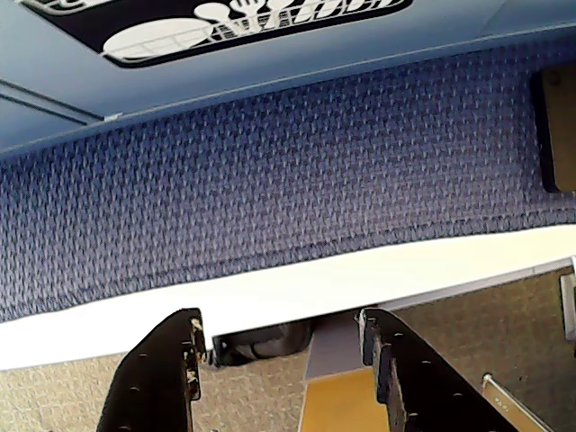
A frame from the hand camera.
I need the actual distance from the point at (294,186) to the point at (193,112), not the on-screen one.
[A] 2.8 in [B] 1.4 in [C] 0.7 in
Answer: A
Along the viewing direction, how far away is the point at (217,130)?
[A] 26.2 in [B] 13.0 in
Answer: B
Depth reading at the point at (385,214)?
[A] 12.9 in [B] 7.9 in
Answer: A
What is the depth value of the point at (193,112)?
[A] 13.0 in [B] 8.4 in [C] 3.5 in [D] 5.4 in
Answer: A
